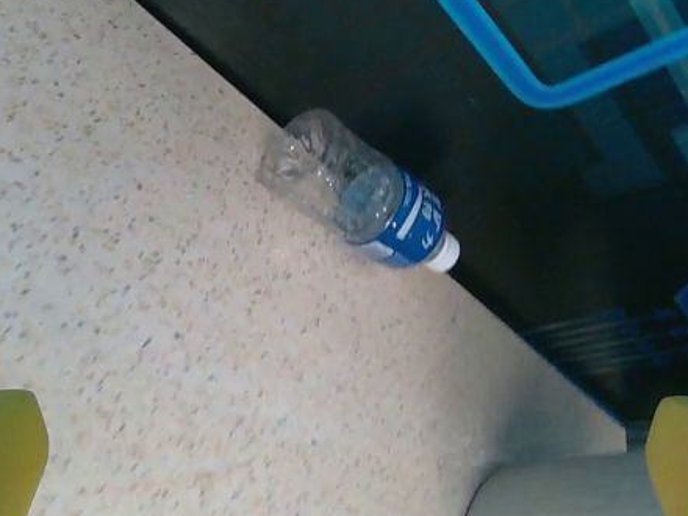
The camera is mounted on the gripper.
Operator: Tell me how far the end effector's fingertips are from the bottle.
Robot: 0.273 m
